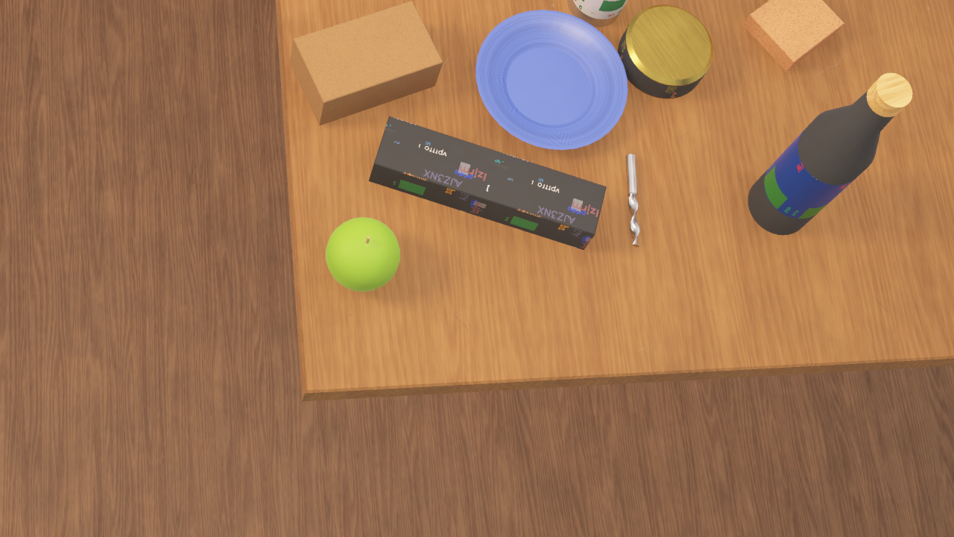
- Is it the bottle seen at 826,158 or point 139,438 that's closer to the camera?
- the bottle seen at 826,158
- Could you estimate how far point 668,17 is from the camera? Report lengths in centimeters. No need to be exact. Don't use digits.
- one hundred thirty centimetres
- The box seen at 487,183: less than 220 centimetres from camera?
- yes
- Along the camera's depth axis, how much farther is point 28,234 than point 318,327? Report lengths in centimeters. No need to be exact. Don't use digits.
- ninety-one centimetres
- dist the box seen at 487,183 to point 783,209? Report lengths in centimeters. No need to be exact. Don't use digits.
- twenty-seven centimetres
